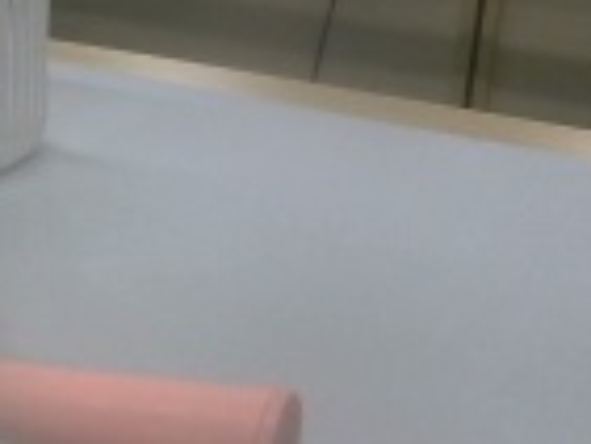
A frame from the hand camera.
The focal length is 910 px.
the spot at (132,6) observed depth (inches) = 67.7
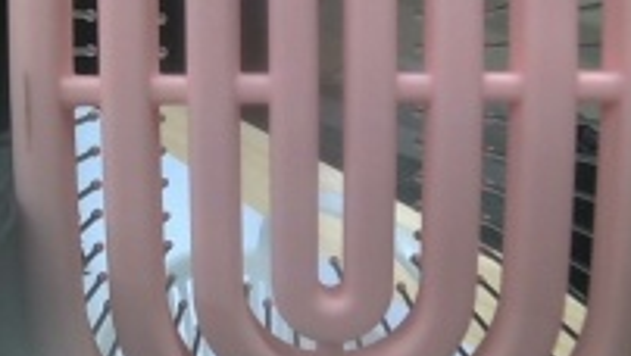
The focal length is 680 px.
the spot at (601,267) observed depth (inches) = 3.2
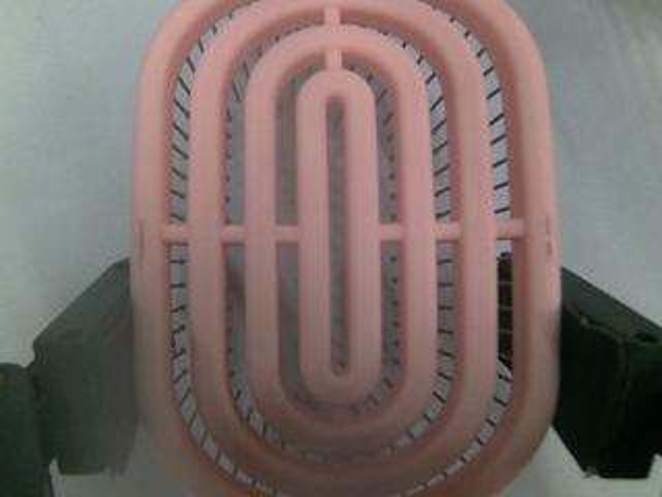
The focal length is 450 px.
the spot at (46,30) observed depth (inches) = 4.3
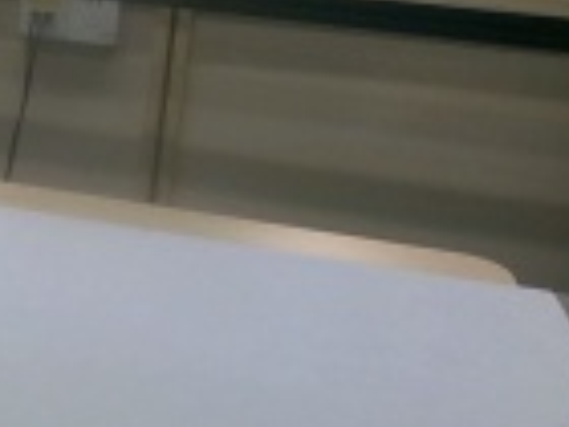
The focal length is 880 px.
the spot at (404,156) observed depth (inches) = 61.1
